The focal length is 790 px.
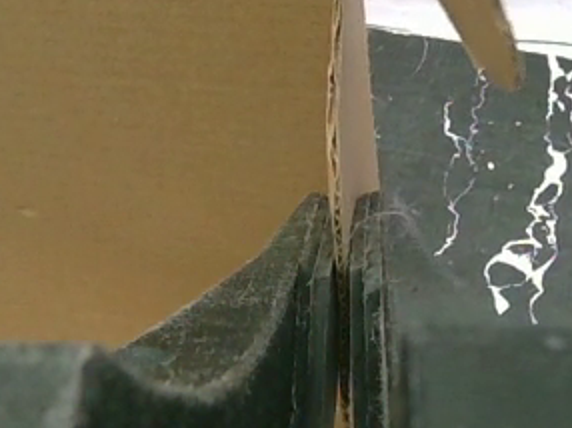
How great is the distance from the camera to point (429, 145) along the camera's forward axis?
38.7 centimetres

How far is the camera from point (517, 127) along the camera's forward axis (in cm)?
38.2

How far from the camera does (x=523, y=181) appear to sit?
0.364 meters

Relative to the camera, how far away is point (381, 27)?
1.459 feet

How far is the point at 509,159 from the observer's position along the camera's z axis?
372mm

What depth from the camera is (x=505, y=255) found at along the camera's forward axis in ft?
1.129

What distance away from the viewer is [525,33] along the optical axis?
41.4cm
